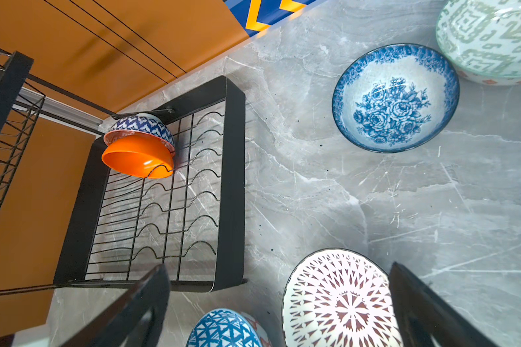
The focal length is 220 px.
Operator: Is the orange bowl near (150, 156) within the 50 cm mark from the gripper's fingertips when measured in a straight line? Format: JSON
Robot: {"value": true}
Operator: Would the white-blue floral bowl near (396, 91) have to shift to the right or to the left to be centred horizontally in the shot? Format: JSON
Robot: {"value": "left"}
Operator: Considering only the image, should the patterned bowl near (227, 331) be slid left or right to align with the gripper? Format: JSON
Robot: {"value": "right"}
